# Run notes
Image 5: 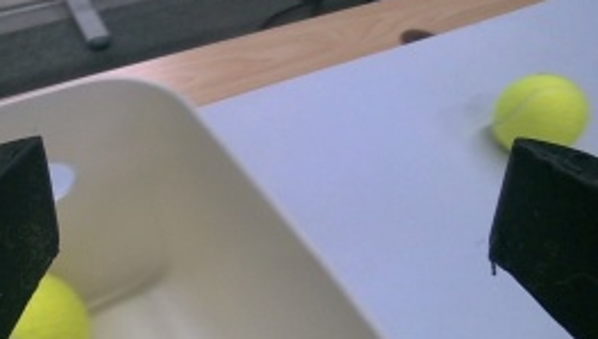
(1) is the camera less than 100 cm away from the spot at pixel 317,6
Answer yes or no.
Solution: no
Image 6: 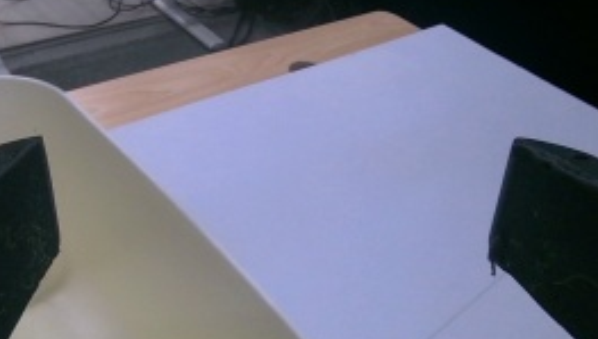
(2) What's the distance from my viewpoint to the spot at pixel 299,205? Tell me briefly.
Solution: Maybe 40.5 cm.
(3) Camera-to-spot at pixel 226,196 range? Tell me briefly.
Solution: Approximately 39.3 cm.
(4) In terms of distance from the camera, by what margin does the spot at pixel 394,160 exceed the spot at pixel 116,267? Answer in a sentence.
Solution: That's about 24.0 cm.
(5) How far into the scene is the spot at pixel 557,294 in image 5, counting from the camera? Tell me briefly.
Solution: Looks like 8.3 cm.
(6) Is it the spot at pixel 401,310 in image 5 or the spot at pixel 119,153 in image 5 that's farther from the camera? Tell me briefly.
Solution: The spot at pixel 401,310 in image 5, by depth.
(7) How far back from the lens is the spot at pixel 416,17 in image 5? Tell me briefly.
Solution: Roughly 60.4 cm from the viewpoint.
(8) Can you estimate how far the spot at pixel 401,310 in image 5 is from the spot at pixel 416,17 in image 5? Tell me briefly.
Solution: About 39.8 cm apart.
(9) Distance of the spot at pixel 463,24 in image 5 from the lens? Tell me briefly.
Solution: 61.1 cm.
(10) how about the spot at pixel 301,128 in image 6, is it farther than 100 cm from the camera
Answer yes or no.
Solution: no
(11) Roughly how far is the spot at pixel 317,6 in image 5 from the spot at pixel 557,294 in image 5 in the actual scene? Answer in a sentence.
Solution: They're about 190.4 cm apart.
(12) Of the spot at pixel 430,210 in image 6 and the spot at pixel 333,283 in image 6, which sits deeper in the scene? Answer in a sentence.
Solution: The farther one is the spot at pixel 430,210 in image 6.
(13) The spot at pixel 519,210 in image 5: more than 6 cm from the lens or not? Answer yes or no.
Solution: yes
